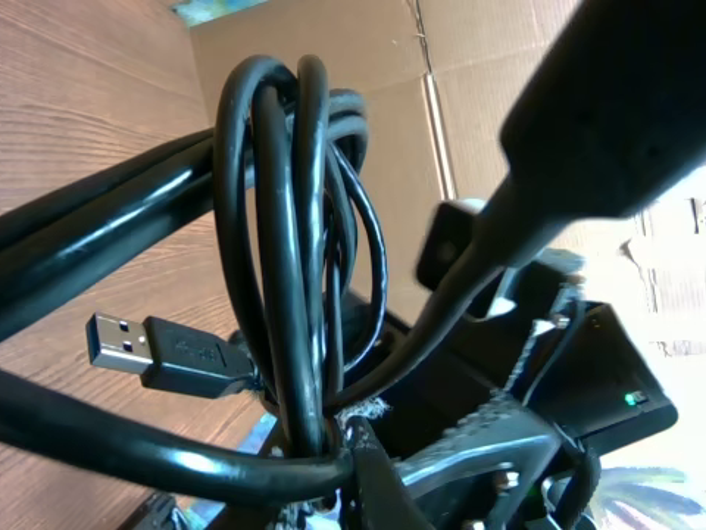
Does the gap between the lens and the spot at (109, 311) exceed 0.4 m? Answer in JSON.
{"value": true}
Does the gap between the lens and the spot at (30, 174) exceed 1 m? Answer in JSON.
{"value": false}
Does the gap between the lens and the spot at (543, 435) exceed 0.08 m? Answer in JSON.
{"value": true}
